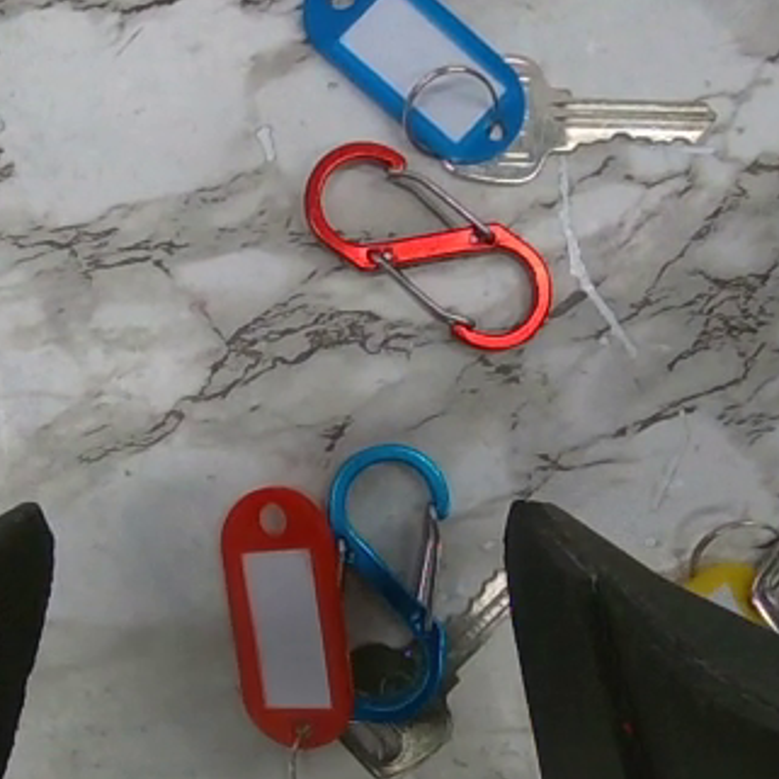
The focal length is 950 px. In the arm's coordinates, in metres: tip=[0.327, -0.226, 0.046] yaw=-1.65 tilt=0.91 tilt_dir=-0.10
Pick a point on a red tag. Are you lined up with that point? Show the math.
Red tag: pixel (285, 624)
Going straight down, the gripper lands at: (280, 512)
Gap right in the image ~ 0.001 m
Gap up in the image ~ -0.021 m
Image right, in the arm's axes = (cos(yaw), sin(yaw)) = (cos(-1.65), sin(-1.65)) = (-0.079, -0.997)
Image up, in the arm's axes = (-sin(yaw), cos(yaw)) = (0.997, -0.079)
Move = gap right * image right + gap up * image up = 0.001 * (-0.079, -0.997) + (-0.021) * (0.997, -0.079) = (-0.021, 0.001) m
Goal = tip + move = (0.327, -0.226) + (-0.021, 0.001) = (0.306, -0.225) m
Length of the move = sqrt((-0.021)**2 + 0.001**2) = 0.021 m
Lined up (within 0.02 m)? 0.021 >= 0.02, so no
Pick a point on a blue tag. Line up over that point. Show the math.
Blue tag: pixel (389, 35)
Going straight down, the gripper lands at: (280, 512)
Gap right in the image ~ 0.020 m
Gap up in the image ~ 0.090 m
Image right, in the arm's axes = (cos(yaw), sin(yaw)) = (cos(-1.65), sin(-1.65)) = (-0.079, -0.997)
Image up, in the arm's axes = (-sin(yaw), cos(yaw)) = (0.997, -0.079)
Move = gap right * image right + gap up * image up = 0.020 * (-0.079, -0.997) + 0.090 * (0.997, -0.079) = (0.088, -0.027) m
Goal = tip + move = (0.327, -0.226) + (0.088, -0.027) = (0.415, -0.253) m
Length of the move = sqrt(0.088**2 + (-0.027)**2) = 0.092 m
Lined up to begin with (within 0.02 m)? 0.092 >= 0.02, so no
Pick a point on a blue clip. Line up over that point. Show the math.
Blue clip: pixel (394, 569)
Going straight down, the gripper lands at: (280, 512)
Gap right in the image ~ 0.021 m
Gap up in the image ~ -0.011 m
Image right, in the arm's axes = (cos(yaw), sin(yaw)) = (cos(-1.65), sin(-1.65)) = (-0.079, -0.997)
Image up, in the arm's axes = (-sin(yaw), cos(yaw)) = (0.997, -0.079)
Move = gap right * image right + gap up * image up = 0.021 * (-0.079, -0.997) + (-0.011) * (0.997, -0.079) = (-0.013, -0.020) m
Goal = tip + move = (0.327, -0.226) + (-0.013, -0.020) = (0.314, -0.246) m
Length of the move = sqrt((-0.013)**2 + (-0.020)**2) = 0.024 m
Lined up to begin with (within 0.02 m)? 0.024 >= 0.02, so no
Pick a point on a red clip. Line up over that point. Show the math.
Red clip: pixel (430, 243)
Going straight down, the gripper lands at: (280, 512)
Gap right in the image ~ 0.027 m
Gap up in the image ~ 0.049 m
Image right, in the arm's axes = (cos(yaw), sin(yaw)) = (cos(-1.65), sin(-1.65)) = (-0.079, -0.997)
Image up, in the arm's axes = (-sin(yaw), cos(yaw)) = (0.997, -0.079)
Move = gap right * image right + gap up * image up = 0.027 * (-0.079, -0.997) + 0.049 * (0.997, -0.079) = (0.047, -0.031) m
Goal = tip + move = (0.327, -0.226) + (0.047, -0.031) = (0.374, -0.257) m
Length of the move = sqrt(0.047**2 + (-0.031)**2) = 0.056 m
Lined up to begin with (within 0.02 m)? 0.056 >= 0.02, so no
